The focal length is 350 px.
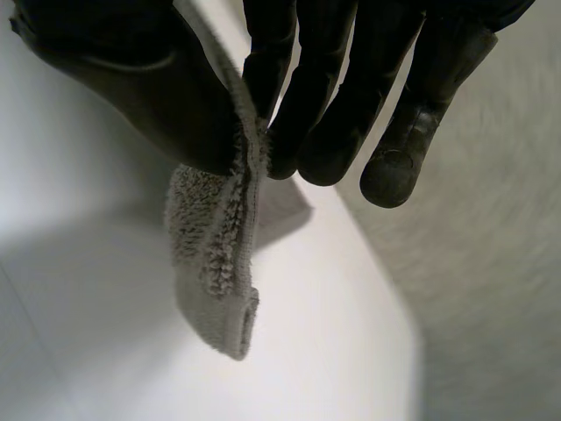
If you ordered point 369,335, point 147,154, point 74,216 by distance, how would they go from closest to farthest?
point 74,216, point 147,154, point 369,335

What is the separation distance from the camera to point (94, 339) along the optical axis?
6.97 inches

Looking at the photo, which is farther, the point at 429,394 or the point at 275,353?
the point at 429,394

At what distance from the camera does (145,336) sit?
200 mm

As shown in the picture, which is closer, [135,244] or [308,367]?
[135,244]

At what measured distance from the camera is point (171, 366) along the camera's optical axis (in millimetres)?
204

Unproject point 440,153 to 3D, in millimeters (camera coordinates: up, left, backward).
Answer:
(89, -270, -569)

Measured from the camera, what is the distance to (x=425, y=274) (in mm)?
616

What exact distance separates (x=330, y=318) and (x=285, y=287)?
0.08 meters

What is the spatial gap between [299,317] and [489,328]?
0.44 metres

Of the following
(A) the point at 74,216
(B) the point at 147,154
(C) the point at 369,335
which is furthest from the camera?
(C) the point at 369,335

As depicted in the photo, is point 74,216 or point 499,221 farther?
point 499,221

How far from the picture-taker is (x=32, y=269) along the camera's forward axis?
0.17m

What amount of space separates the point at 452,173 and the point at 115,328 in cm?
54.9

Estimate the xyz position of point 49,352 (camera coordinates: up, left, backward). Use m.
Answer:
(-0.067, 0.106, -0.159)

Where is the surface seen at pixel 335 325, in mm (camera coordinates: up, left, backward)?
(-134, -65, -390)

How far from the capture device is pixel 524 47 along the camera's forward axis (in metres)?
0.50

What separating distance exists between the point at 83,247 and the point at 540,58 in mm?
618

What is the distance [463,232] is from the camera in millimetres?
578

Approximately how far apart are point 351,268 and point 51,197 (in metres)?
0.41

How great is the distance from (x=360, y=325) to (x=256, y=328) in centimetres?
21.5

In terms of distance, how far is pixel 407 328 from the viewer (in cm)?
61.0

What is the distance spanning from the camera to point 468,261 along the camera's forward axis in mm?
583
